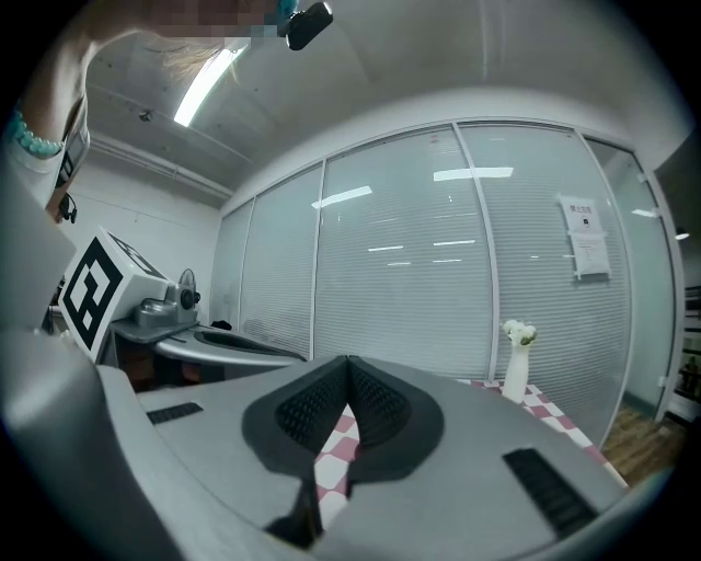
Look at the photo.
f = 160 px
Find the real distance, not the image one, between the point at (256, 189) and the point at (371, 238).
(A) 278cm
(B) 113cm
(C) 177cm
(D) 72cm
C
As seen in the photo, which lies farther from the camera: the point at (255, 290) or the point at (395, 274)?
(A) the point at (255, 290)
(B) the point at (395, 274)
A
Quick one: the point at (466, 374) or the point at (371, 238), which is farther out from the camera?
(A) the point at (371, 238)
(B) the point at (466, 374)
A
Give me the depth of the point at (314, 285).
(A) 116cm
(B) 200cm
A
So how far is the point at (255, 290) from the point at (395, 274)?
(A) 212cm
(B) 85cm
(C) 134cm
C
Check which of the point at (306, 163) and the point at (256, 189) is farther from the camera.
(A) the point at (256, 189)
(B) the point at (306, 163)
A
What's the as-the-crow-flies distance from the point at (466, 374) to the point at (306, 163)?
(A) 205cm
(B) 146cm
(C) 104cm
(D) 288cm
A
